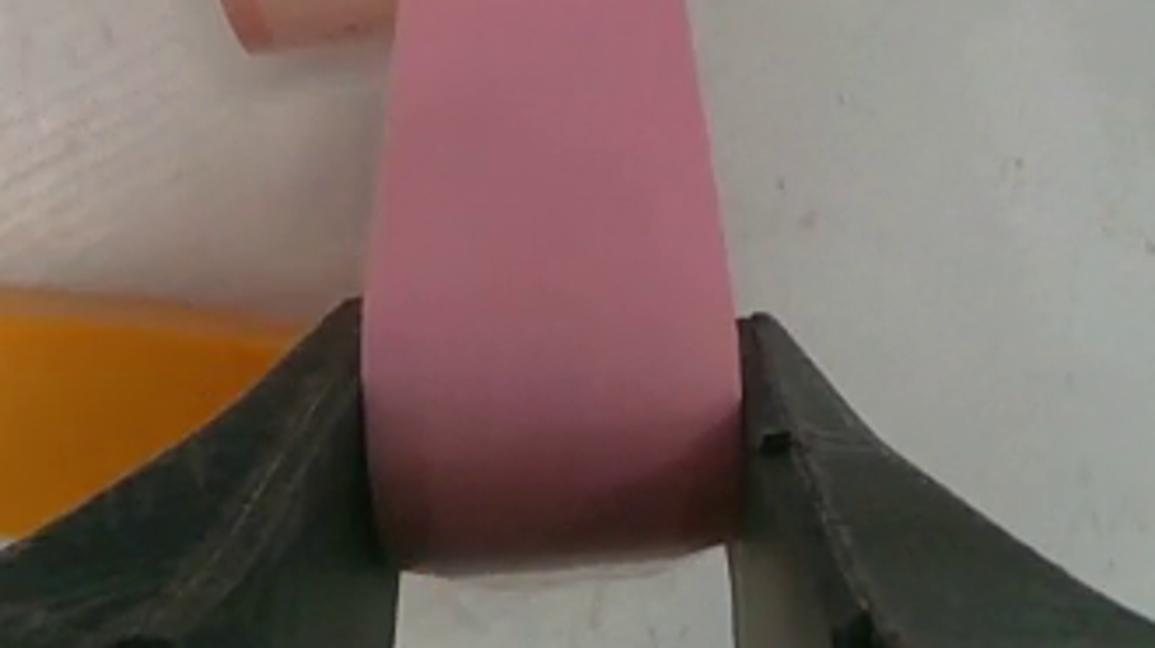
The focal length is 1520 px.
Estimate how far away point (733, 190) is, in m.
0.295
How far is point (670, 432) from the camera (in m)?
0.132
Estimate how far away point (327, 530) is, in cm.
10.4
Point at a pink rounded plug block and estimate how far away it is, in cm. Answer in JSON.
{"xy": [551, 359], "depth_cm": 13.3}
